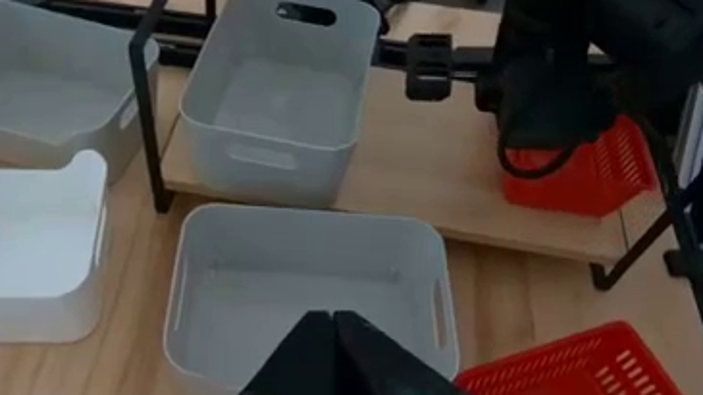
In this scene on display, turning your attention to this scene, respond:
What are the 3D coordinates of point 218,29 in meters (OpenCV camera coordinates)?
(-0.125, -0.156, 0.583)

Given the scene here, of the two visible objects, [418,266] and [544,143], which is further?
[418,266]

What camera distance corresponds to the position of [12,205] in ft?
1.65

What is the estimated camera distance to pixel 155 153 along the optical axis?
1.627ft

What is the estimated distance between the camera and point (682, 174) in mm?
647

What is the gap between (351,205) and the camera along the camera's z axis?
0.53 meters

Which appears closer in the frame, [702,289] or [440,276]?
[440,276]

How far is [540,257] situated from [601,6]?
271mm

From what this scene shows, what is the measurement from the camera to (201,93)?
1.837ft

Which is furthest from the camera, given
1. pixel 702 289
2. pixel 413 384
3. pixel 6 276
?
pixel 702 289

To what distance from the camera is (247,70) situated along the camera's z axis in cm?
62.1

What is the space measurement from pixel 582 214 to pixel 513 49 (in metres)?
0.18

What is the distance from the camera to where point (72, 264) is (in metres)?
0.49

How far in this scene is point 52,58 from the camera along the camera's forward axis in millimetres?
626

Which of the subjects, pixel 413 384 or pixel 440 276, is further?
pixel 440 276

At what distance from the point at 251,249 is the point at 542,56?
257 mm

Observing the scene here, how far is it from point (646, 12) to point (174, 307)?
1.108 ft

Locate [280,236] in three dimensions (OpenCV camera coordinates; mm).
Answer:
(-58, 31, 495)

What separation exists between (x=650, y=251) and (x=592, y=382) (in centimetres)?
16.5

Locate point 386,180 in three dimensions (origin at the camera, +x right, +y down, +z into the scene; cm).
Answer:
(2.9, -1.5, 55.8)

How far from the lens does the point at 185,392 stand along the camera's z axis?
0.42m

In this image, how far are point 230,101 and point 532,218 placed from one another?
0.972 feet

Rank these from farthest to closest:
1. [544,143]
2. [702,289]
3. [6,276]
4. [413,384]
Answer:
1. [702,289]
2. [6,276]
3. [544,143]
4. [413,384]
